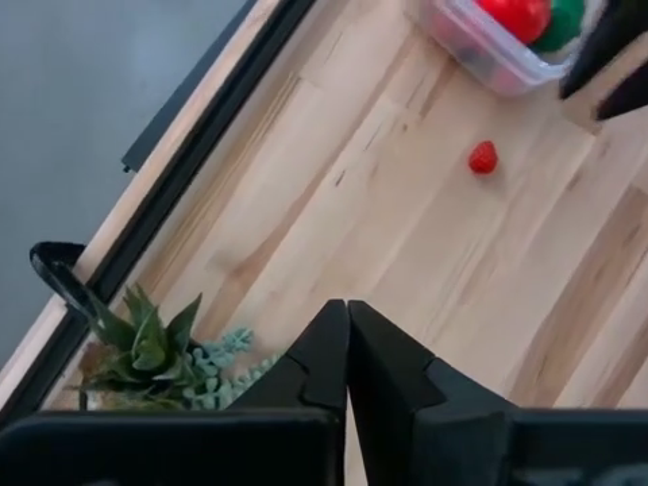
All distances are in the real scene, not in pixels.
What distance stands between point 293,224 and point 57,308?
0.702 feet

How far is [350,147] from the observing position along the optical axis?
14.83 inches

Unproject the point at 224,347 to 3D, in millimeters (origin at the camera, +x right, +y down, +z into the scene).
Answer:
(-75, 79, 327)

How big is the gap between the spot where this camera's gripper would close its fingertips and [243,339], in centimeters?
25.3

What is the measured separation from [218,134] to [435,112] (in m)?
0.188

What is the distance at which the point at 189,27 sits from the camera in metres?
1.335

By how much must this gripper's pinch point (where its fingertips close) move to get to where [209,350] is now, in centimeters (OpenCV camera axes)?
(-9.1, 5.9, 20.8)

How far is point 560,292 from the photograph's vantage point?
0.371 metres

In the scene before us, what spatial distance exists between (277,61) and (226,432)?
1.287 feet

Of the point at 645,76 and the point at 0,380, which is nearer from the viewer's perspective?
the point at 645,76

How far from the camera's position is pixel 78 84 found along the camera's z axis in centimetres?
132.0

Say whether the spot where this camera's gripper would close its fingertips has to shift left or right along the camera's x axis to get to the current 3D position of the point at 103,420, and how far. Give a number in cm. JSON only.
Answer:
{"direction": "left", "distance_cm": 2.5}

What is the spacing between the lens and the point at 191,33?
1333mm

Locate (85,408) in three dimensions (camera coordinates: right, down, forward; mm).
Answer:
(-180, 125, 322)

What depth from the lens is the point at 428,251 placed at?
0.371 metres

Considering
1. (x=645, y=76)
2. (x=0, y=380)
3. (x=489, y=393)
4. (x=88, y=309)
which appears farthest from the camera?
(x=0, y=380)

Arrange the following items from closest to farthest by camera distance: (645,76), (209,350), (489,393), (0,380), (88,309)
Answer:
(489,393) → (645,76) → (209,350) → (88,309) → (0,380)

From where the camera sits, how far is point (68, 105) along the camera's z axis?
1315 mm

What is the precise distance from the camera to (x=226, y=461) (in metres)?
0.035

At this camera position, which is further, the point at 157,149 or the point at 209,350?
the point at 157,149

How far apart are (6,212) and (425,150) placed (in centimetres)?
139.2

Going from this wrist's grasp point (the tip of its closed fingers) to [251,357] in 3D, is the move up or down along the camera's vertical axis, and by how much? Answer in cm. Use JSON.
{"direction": "down", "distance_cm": 7.5}

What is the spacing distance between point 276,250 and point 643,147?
32.8cm

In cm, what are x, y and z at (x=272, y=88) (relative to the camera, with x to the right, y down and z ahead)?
(-4.6, -13.5, 38.1)

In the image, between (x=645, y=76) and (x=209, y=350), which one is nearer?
(x=645, y=76)

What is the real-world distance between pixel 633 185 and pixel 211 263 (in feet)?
1.205

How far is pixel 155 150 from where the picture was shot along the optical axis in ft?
1.239
